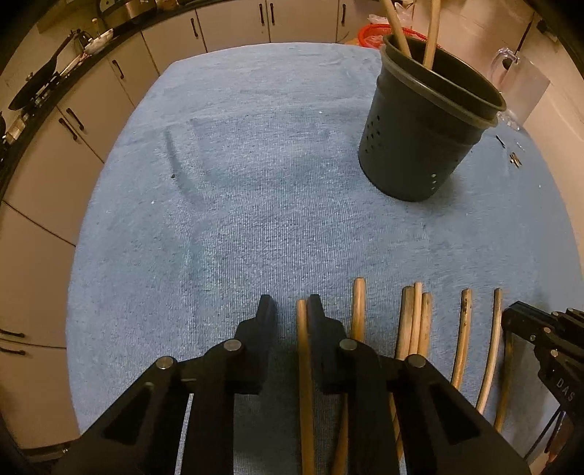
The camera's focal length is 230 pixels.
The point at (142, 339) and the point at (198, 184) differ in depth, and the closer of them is the point at (142, 339).
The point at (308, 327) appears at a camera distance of 0.11 m.
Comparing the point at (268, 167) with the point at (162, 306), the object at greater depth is the point at (268, 167).
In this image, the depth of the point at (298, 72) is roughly 0.22 m.
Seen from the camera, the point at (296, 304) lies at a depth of 0.13 m.
